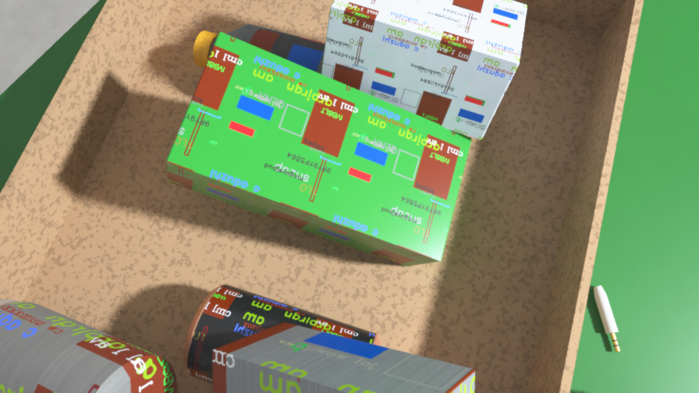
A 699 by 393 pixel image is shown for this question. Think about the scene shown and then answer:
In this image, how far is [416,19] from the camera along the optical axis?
0.354 metres

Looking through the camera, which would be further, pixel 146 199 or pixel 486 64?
pixel 146 199

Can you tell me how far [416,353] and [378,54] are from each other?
21.9 cm

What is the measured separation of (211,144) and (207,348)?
0.131 m

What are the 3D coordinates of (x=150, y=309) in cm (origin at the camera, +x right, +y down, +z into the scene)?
(-15.4, 8.8, 42.7)

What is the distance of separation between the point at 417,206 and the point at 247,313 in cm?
13.5

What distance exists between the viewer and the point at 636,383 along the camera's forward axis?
40.0cm

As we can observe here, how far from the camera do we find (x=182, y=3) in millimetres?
520

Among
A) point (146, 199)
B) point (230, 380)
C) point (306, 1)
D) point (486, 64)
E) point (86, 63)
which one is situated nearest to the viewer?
point (230, 380)

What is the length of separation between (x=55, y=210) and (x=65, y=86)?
100 millimetres

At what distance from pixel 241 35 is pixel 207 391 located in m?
0.274

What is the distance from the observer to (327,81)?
1.232 ft

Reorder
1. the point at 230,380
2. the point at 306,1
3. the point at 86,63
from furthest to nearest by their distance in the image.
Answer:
the point at 306,1, the point at 86,63, the point at 230,380

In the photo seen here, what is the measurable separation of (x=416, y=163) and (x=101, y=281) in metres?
0.266

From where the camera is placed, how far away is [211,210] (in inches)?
17.80

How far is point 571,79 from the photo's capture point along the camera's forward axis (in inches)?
18.86

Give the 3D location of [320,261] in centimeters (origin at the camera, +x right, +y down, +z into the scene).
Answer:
(-2.3, 5.2, 43.5)

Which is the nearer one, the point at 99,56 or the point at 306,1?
the point at 99,56

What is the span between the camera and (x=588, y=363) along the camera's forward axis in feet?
1.331

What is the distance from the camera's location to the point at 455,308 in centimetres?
41.9

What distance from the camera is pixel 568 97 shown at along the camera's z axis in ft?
1.553

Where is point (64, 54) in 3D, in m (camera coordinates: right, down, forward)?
(-0.265, -0.132, 0.510)
